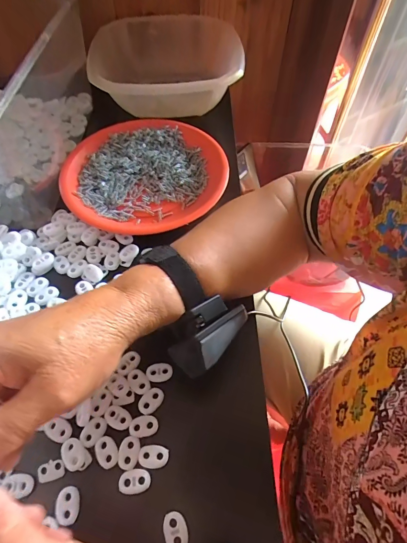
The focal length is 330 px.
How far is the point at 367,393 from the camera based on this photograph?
0.774 feet

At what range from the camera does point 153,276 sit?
231mm

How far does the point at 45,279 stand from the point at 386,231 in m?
0.309

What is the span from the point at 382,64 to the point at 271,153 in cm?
26.2

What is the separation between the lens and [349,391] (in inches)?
10.72

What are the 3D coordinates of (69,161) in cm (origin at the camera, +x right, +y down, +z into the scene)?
(-16.6, -13.7, 40.5)

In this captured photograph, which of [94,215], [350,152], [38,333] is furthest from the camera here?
[350,152]

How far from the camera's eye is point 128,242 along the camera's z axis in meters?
0.357

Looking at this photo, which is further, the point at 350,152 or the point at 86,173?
the point at 350,152

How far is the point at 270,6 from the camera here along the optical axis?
0.549 meters

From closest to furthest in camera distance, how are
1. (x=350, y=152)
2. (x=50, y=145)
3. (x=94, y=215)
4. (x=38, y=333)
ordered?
(x=38, y=333)
(x=94, y=215)
(x=50, y=145)
(x=350, y=152)

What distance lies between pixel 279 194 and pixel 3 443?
0.874 feet

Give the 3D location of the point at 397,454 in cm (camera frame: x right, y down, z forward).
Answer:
(11.6, 11.0, 19.6)

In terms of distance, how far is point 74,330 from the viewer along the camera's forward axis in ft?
0.623

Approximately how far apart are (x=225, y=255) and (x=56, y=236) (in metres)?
0.204

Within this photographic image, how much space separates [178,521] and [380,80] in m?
0.818

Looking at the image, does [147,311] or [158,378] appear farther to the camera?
[158,378]

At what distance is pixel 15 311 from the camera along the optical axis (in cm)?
31.0

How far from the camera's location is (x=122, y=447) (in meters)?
0.251

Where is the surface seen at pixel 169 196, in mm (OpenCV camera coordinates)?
(-41, -90, 392)

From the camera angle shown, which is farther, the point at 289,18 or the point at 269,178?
the point at 269,178

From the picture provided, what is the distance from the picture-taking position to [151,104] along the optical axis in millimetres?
435

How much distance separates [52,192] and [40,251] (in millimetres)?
77
